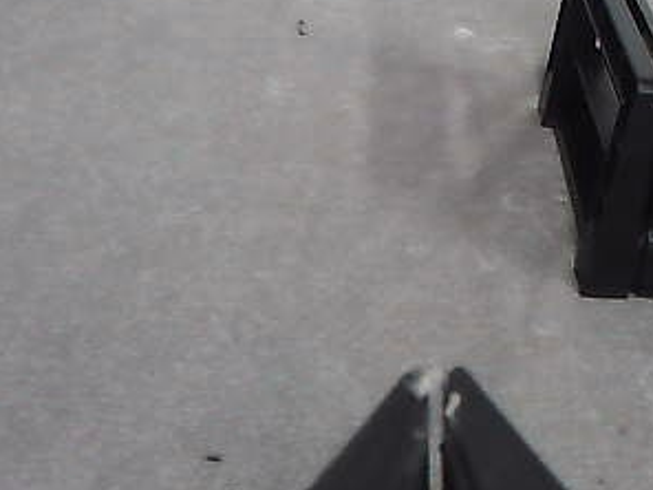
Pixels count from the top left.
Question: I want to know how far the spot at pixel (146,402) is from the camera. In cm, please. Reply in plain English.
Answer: Measured from the camera, the spot at pixel (146,402) is 27.9 centimetres away.

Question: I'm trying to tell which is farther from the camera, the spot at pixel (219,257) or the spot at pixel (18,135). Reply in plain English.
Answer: Ranking the spot at pixel (219,257) and the spot at pixel (18,135) by depth, the farther comes out as the spot at pixel (18,135).

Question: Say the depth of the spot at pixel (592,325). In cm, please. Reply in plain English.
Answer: The spot at pixel (592,325) is at a depth of 31.2 centimetres.

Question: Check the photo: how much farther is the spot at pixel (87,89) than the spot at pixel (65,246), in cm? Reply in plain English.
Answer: The distance from the camera to the spot at pixel (87,89) minus the distance to the spot at pixel (65,246) comes out to 7.7 centimetres.

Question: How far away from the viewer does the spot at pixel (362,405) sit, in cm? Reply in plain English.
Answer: Relative to the camera, the spot at pixel (362,405) sits at a depth of 28.1 centimetres.

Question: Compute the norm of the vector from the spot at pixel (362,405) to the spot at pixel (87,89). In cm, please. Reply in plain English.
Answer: The actual distance between the spot at pixel (362,405) and the spot at pixel (87,89) is close to 19.4 centimetres.

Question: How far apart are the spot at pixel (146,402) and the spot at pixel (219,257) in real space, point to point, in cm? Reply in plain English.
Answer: The spot at pixel (219,257) lies at a distance from the spot at pixel (146,402) of about 6.3 centimetres.

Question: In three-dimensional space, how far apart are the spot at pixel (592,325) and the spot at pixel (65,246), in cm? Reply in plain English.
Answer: The spot at pixel (65,246) lies at a distance from the spot at pixel (592,325) of about 16.8 centimetres.

